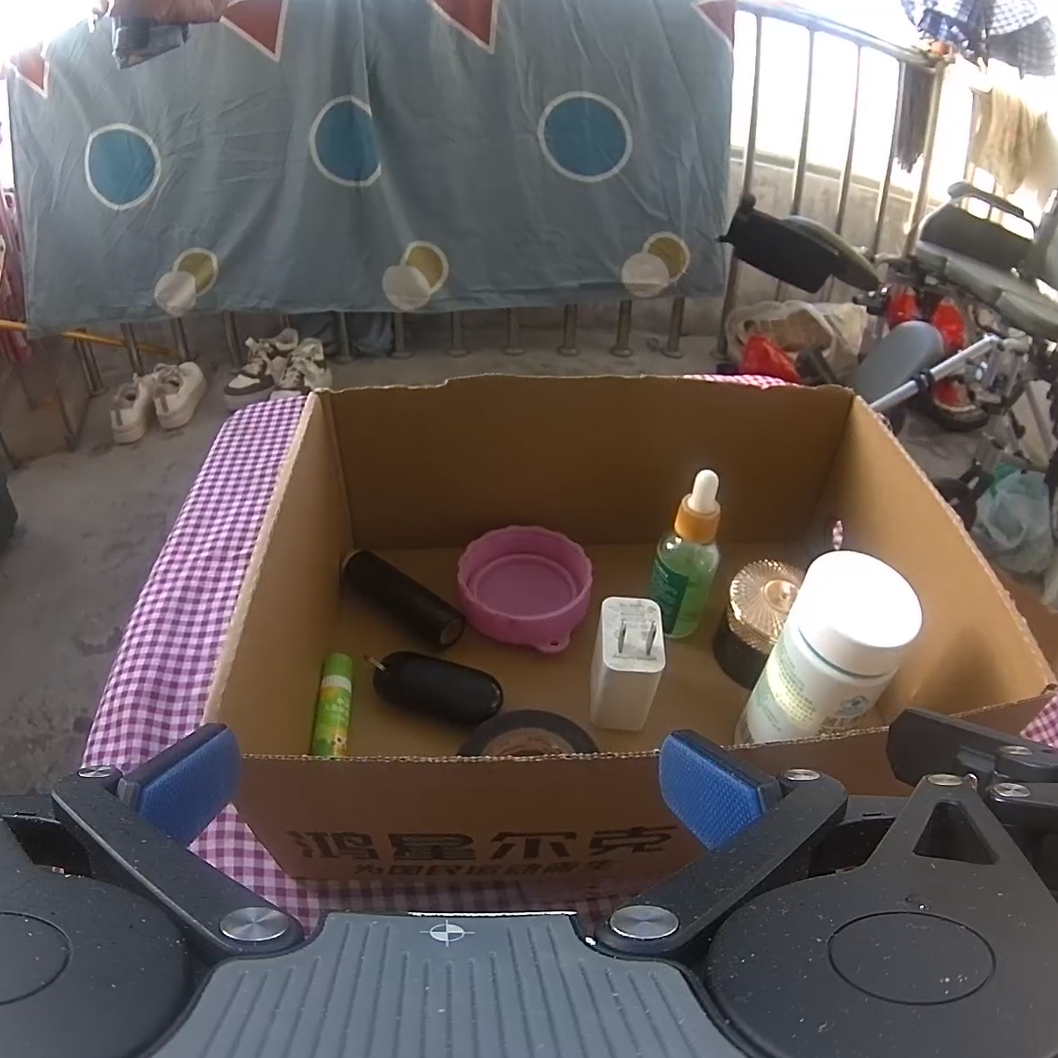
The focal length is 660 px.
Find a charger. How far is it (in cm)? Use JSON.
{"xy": [630, 656], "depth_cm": 26.1}
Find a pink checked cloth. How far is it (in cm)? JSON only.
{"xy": [157, 687], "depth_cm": 31.5}
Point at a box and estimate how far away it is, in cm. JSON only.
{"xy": [401, 473], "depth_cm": 34.6}
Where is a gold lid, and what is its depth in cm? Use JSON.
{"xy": [766, 584], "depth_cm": 29.0}
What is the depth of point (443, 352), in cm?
157.4
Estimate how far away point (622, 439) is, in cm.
32.9
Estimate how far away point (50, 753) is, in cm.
78.7
